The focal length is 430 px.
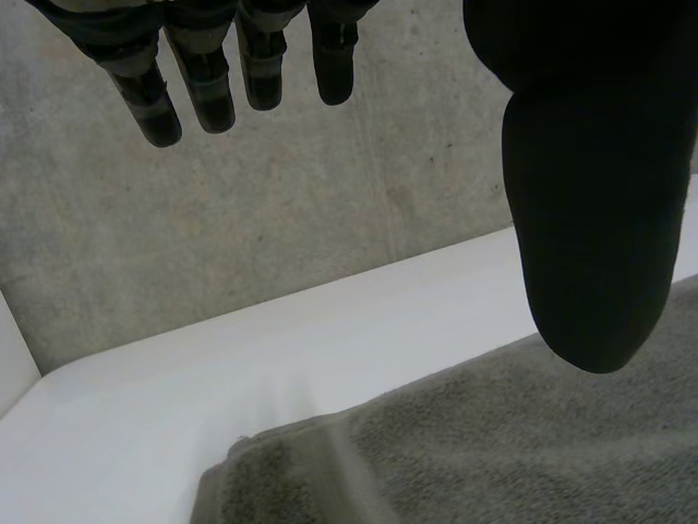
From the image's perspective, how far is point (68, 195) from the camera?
58.7 centimetres

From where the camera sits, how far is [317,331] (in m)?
0.51

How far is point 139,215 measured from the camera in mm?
616

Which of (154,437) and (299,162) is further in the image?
(299,162)

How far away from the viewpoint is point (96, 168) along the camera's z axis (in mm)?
590

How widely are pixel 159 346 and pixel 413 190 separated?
18.12 inches

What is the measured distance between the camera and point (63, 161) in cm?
57.7

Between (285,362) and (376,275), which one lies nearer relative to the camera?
(285,362)

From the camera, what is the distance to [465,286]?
0.55 m

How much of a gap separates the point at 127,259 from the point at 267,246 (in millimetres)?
205

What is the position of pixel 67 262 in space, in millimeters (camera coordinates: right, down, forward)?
(-403, -4, 604)

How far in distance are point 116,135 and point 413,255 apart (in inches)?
19.25

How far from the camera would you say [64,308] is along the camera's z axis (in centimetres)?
61.6

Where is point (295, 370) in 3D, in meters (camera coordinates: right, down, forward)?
(-0.055, 0.105, 0.429)

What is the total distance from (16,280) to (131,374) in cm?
24.1

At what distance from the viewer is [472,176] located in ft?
2.44

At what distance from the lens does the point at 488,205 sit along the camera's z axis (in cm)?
76.3

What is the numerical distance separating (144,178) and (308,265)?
0.27 meters

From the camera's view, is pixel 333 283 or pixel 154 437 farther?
pixel 333 283

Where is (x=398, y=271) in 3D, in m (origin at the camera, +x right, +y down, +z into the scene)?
(0.077, 0.009, 0.678)

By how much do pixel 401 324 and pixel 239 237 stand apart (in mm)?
309
